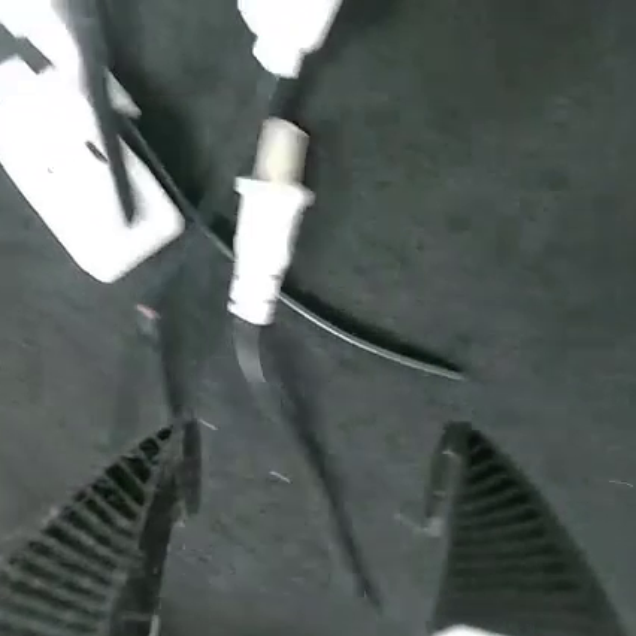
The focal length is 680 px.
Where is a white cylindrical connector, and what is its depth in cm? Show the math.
Position in the image: (266, 239)
Endpoints: (234, 313), (295, 127)
Apparent size = √((295 − 234)² + (313 − 127)²) = 196 px
Actual size ≈ 5.6 cm
Depth = focal length × actual size / apparent size = 680 × 5.6 / 196 = 19.4 cm
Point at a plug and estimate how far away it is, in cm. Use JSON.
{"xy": [69, 172], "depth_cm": 18.1}
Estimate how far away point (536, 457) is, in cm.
21.0
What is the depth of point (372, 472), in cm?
22.3
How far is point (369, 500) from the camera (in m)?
0.228
